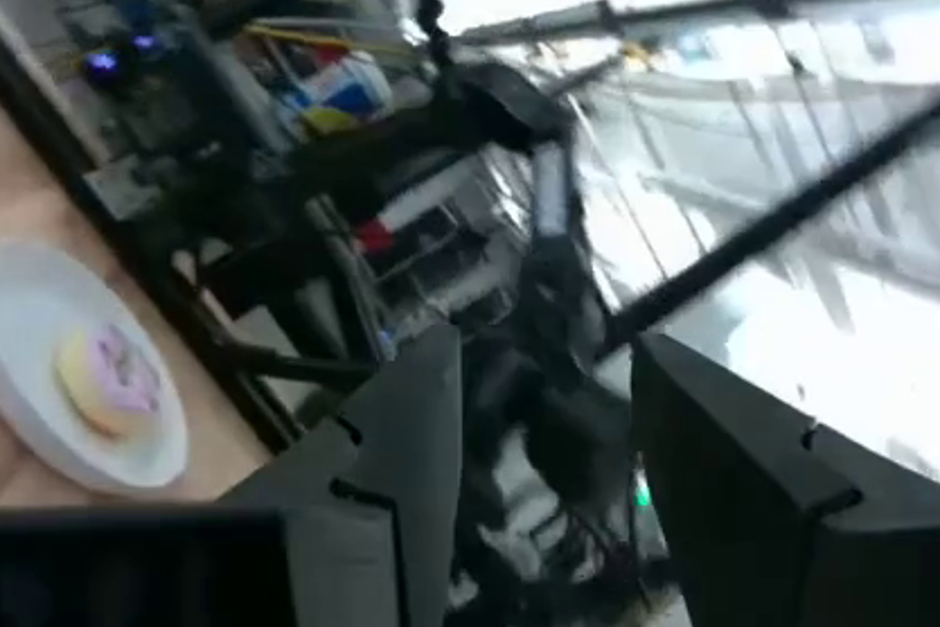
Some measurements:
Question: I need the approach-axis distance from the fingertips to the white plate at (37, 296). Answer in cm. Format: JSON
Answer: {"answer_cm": 27.1}

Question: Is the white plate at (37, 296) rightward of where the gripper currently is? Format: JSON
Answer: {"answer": false}

